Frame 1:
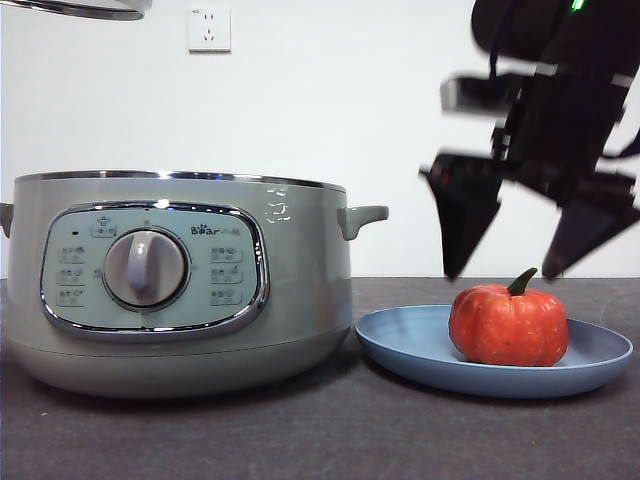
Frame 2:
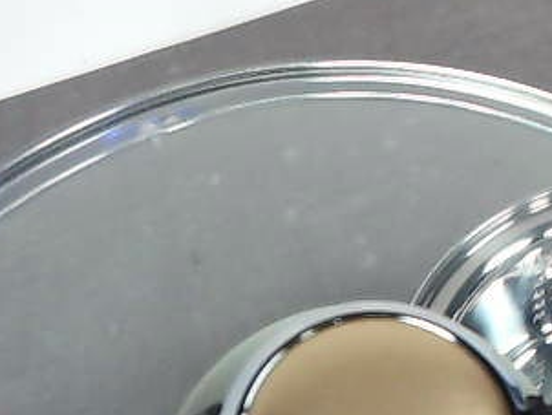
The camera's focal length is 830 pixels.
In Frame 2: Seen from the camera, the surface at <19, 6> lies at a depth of 75.9 cm.
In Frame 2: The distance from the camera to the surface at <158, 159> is 69.4 cm.
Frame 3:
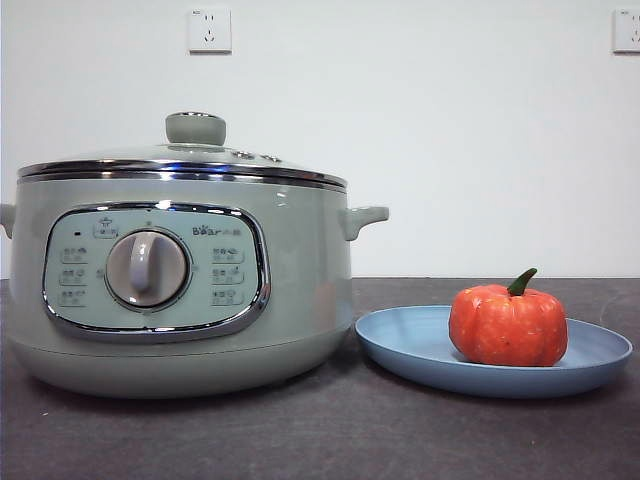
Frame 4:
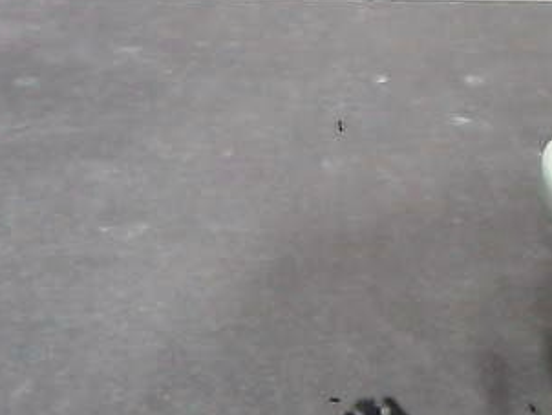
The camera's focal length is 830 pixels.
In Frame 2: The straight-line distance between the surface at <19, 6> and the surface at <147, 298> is 31.8 cm.
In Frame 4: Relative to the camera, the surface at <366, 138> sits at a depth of 50.3 cm.
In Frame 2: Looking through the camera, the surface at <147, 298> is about 58.8 cm away.
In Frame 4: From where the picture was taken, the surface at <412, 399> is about 30.4 cm away.
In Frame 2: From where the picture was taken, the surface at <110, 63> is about 81.3 cm away.
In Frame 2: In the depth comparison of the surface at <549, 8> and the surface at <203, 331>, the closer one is the surface at <203, 331>.
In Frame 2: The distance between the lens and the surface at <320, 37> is 78.8 cm.
